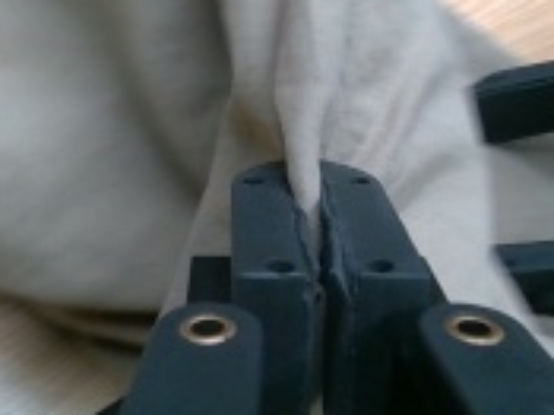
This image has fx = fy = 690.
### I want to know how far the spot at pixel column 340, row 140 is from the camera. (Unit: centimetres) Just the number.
13.3

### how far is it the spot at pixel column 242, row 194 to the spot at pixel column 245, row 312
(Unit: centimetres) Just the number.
2.9

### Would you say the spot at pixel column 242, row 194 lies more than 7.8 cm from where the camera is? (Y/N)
Y

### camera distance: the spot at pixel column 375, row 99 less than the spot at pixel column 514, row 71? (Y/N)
Y

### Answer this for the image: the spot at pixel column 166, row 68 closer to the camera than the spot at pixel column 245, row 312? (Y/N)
N

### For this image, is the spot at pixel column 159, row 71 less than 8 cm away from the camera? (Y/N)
N

